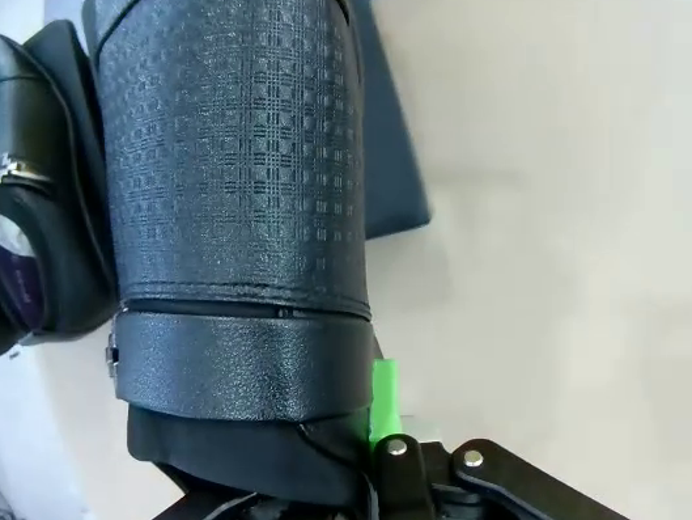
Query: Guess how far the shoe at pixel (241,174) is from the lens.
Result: Roughly 9.2 cm
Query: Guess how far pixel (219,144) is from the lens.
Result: Roughly 9.1 cm
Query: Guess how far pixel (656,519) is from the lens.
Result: Roughly 33.0 cm
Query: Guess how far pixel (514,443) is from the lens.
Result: Roughly 36.0 cm
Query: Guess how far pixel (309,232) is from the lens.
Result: Roughly 9.7 cm
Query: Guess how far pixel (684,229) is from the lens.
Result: Roughly 32.2 cm
